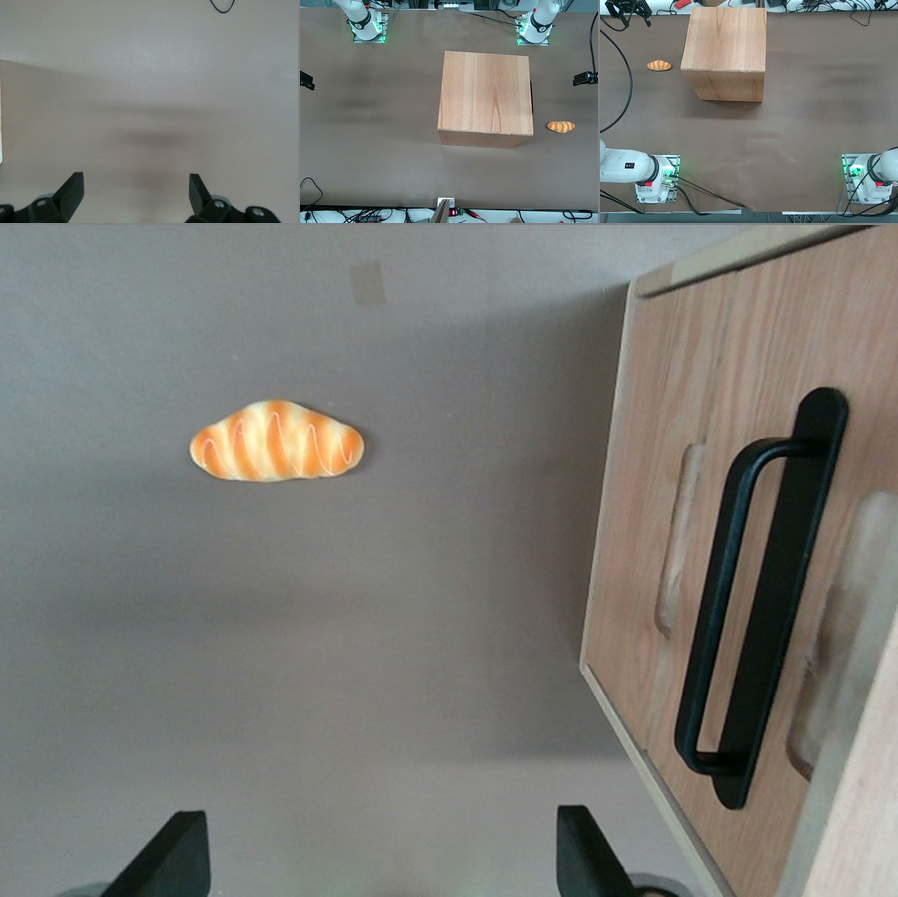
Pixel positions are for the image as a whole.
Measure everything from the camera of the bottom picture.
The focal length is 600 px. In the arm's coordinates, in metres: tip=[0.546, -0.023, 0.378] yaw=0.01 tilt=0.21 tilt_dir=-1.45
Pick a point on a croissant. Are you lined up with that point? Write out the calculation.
Croissant: pixel (277, 442)
Where the gripper would land: (397, 502)
Gap right in the picture ≈ -0.090 m
Gap up in the picture ≈ 0.056 m
Picture right, in the arm's axes = (cos(yaw), sin(yaw)) = (cos(0.01), sin(0.01)) = (1.000, 0.010)
Picture up, in the arm's axes = (-sin(yaw), cos(yaw)) = (-0.010, 1.000)
Move = gap right × picture right + gap up × picture up = -0.090 × (1.000, 0.010) + 0.056 × (-0.010, 1.000) = (-0.091, 0.055) m
Goal = tip + move = (0.546, -0.023) + (-0.091, 0.055) = (0.455, 0.032) m
Length of the move = √((-0.091)² + 0.055²) = 0.106 m
Lined up (within 0.02 m)? 0.106 ≥ 0.02, so no
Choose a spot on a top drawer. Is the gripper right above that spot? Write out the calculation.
Top drawer: pixel (726, 531)
Where the gripper would land: (397, 502)
Gap right in the picture ≈ 0.148 m
Gap up in the picture ≈ 0.042 m (as if seen from straight overhead; perspective puts the point's pixel below the landing spot)
Picture right, in the arm's axes = (cos(yaw), sin(yaw)) = (cos(0.01), sin(0.01)) = (1.000, 0.010)
Picture up, in the arm's axes = (-sin(yaw), cos(yaw)) = (-0.010, 1.000)
Move = gap right × picture right + gap up × picture up = 0.148 × (1.000, 0.010) + 0.042 × (-0.010, 1.000) = (0.148, 0.043) m
Goal = tip + move = (0.546, -0.023) + (0.148, 0.043) = (0.694, 0.020) m
Length of the move = √(0.148² + 0.043²) = 0.154 m
Lined up (within 0.02 m)? 0.154 ≥ 0.02, so no
